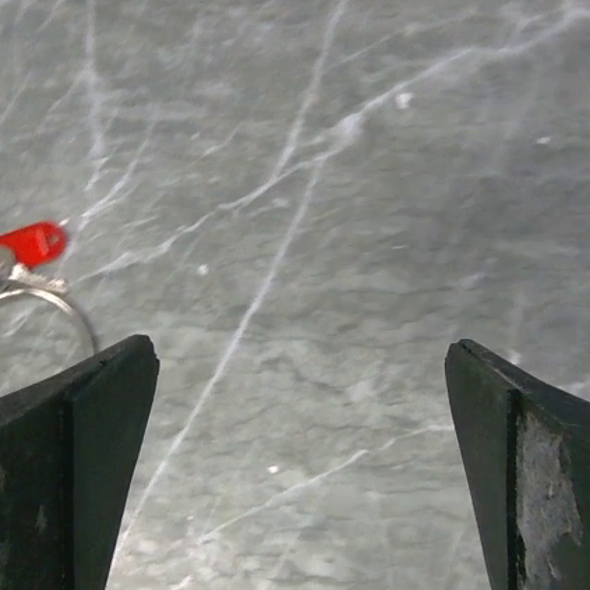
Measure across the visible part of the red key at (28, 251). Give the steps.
Actual size ≈ 2.3 cm
Edges: (20, 228), (33, 266)
Size in pixels = √((33 − 20)² + (266 − 228)²) = 40 px
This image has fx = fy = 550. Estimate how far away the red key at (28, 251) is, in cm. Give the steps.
Depth = focal length × actual size ÷ size in pixels = 550 × 2.3 ÷ 40 = 31.6 cm
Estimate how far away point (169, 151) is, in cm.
30.3
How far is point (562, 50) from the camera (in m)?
0.29
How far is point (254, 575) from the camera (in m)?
0.27
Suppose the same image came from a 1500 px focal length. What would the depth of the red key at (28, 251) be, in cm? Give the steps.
Depth = focal length × actual size ÷ size in pixels = 1500 × 2.3 ÷ 40 = 86.2 cm
